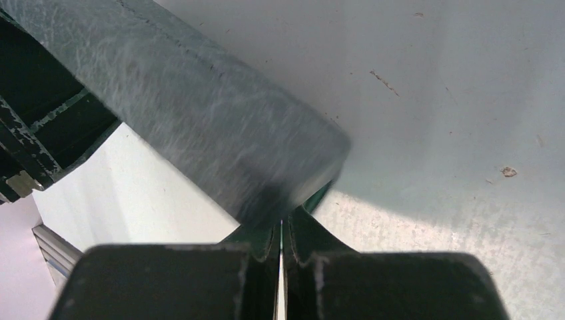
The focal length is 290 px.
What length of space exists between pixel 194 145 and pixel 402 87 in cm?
8.4

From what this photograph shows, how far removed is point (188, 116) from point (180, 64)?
0.023 metres

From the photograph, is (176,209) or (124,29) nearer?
(124,29)

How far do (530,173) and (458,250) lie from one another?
44 millimetres

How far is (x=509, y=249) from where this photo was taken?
11.5 centimetres

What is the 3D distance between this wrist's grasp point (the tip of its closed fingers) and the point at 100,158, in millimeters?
230

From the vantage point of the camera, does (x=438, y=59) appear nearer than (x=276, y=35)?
Yes

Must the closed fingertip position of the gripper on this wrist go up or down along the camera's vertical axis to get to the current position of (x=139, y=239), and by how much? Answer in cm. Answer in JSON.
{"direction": "down", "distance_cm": 6.7}

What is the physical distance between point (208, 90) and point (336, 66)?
0.060 m

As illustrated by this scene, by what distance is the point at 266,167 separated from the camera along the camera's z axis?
0.091 meters

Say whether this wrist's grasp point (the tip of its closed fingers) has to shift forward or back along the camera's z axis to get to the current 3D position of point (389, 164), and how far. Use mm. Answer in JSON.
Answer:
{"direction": "back", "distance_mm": 19}

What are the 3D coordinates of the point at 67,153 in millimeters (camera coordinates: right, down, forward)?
(-96, -3, 126)

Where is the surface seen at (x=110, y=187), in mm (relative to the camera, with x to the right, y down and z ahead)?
(-181, 29, 296)

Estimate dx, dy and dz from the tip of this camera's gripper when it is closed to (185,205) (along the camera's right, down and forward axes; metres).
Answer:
(-0.078, 0.020, 0.081)

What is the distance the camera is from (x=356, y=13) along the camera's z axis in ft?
0.382

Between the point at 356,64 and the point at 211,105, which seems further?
the point at 356,64

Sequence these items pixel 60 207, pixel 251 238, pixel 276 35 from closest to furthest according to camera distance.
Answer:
pixel 251 238
pixel 276 35
pixel 60 207

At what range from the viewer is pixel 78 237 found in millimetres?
412

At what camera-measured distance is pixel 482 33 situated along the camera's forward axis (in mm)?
97

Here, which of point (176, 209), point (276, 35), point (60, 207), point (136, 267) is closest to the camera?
point (136, 267)

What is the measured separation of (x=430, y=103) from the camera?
0.371ft

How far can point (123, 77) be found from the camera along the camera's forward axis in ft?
0.326

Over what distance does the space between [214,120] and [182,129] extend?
11 millimetres

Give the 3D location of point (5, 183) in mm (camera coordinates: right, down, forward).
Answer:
(-103, 9, 105)

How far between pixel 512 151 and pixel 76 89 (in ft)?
0.611

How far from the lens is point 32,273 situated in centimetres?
55.0

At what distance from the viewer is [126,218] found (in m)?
0.301
